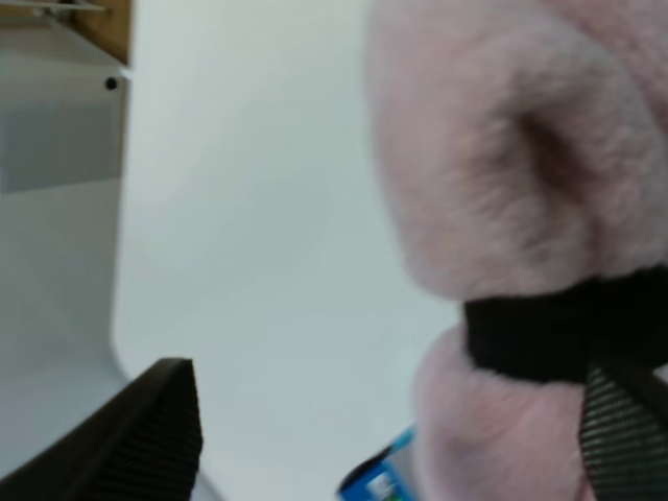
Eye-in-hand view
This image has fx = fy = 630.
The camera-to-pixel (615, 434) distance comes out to 9.7cm.
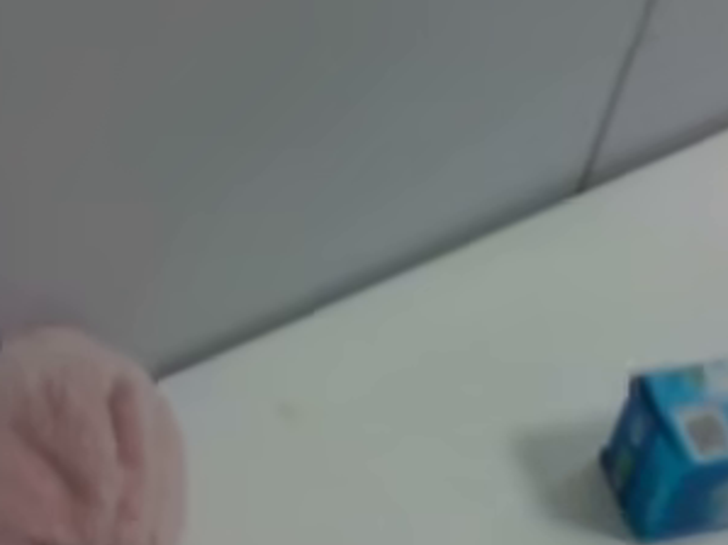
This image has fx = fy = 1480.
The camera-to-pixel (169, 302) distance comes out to 54.8cm.
